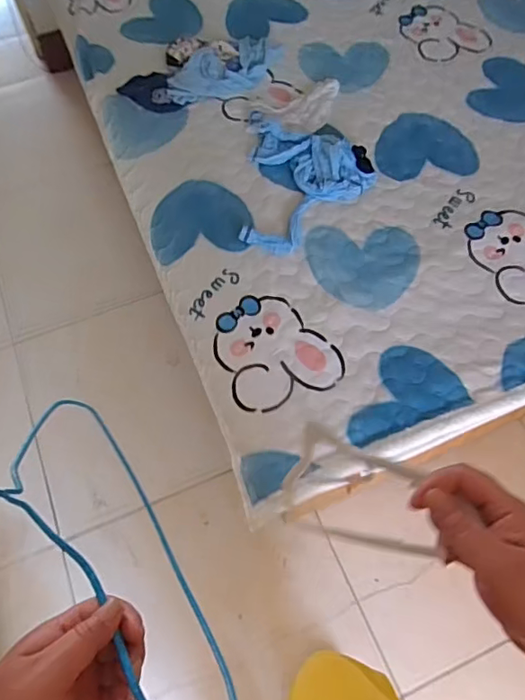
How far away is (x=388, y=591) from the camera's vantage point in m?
1.223

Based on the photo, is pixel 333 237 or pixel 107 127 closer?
pixel 333 237

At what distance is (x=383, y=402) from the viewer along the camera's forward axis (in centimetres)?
99.4

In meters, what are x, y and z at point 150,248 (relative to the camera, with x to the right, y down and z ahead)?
(-0.260, -0.235, 1.236)

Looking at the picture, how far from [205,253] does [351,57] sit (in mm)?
751

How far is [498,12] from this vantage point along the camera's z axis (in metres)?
1.546

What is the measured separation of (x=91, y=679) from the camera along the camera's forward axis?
13.92 inches

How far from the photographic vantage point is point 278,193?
1.233 metres

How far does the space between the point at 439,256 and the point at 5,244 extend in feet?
4.571

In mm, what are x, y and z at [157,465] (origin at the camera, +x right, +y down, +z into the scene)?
(-268, 295, 1361)

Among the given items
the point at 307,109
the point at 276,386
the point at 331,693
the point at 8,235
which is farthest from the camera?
the point at 8,235

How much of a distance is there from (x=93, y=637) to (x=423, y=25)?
1.720 metres

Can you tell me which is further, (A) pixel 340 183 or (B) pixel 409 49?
(B) pixel 409 49

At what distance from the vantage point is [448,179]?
1.261 meters

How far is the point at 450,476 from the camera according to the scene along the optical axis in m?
0.354

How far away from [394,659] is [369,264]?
34.08 inches

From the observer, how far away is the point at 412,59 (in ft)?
4.785

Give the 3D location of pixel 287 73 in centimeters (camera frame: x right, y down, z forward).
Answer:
(6.6, -74.0, 142.6)

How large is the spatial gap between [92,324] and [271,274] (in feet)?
2.274

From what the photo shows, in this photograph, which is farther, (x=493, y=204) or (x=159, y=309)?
(x=159, y=309)

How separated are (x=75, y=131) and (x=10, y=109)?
24.0 centimetres

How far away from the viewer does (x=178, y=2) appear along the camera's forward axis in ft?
5.228

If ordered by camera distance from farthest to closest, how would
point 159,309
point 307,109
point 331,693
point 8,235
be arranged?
1. point 8,235
2. point 159,309
3. point 307,109
4. point 331,693
